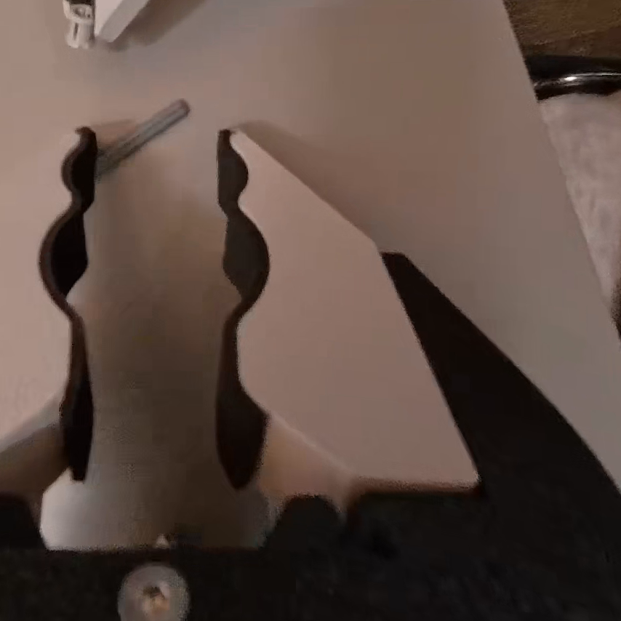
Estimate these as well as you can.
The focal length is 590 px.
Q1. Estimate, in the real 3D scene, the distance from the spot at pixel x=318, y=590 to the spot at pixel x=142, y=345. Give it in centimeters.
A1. 9.9 cm.

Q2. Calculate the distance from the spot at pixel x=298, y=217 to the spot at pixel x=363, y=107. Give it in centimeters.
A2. 6.3 cm.

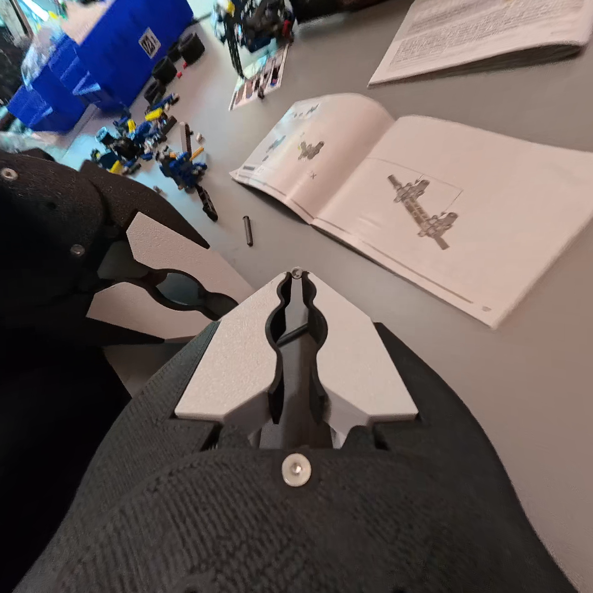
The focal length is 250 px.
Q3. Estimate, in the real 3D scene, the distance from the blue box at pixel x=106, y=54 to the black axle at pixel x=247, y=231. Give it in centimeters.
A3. 58.0 cm.

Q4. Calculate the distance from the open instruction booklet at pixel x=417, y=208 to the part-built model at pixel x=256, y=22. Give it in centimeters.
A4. 34.6 cm.

